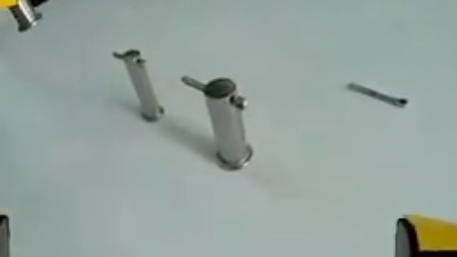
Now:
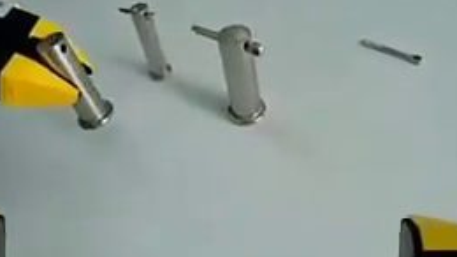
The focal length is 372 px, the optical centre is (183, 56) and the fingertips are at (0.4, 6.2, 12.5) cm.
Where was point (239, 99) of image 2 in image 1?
[227, 146]
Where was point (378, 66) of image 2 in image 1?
[365, 110]
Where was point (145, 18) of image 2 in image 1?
[137, 65]
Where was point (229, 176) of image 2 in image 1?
[216, 220]
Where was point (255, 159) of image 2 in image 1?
[243, 204]
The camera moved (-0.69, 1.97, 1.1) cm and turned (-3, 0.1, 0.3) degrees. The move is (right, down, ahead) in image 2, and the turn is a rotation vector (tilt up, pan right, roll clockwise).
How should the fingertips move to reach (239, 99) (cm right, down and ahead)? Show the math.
Match in image 1: (227, 146)
Lens distortion: too large to triangulate
Depth ≈ 22.9 cm
Right of the camera = (x − centre x) × depth / focal length = (239 − 183) × 22.9 / 372 = 3.4 cm
Down from the camera = (y − centre y) × depth / focal length = (99 − 56) × 22.9 / 372 = 2.6 cm
Offset = (right, down, depth) − fingertips = (3.4, 2.6, 22.9) − (0.4, 6.2, 12.5) = (3.0, -3.6, 10.4) cm
Between the fingers? no
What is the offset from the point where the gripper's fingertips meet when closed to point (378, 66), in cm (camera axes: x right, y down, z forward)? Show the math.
Match in image 1: (365, 110)
Lens distortion: too large to triangulate
Depth ≈ 24.9 cm
Right of the camera ≈ 14.4 cm
Down from the camera ≈ 0.7 cm
Offset = (right, down, depth) − fingertips = (14.4, 0.7, 24.9) − (0.4, 6.2, 12.5) = (14.0, -5.5, 12.4) cm
Between the fingers? no
